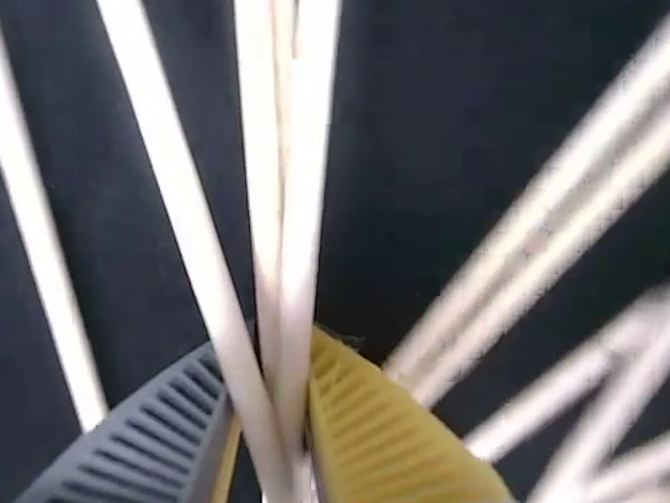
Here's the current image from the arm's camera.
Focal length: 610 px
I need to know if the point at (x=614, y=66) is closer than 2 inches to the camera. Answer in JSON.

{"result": false}

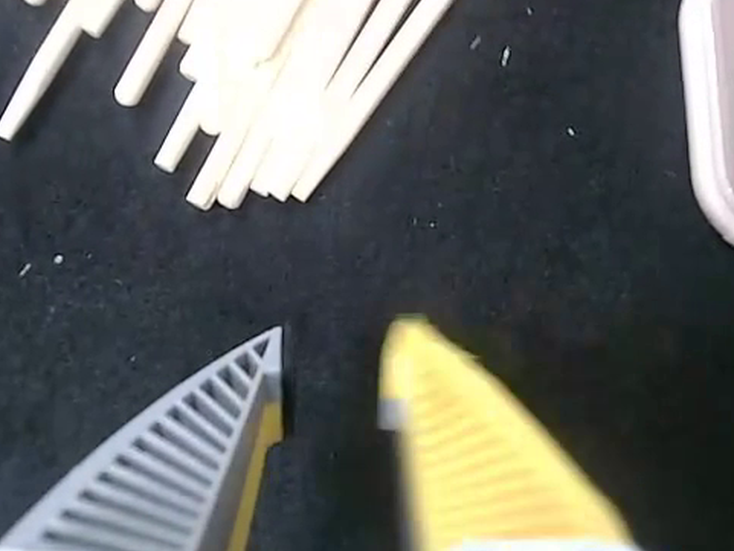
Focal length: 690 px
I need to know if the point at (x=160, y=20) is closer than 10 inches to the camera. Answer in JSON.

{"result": true}

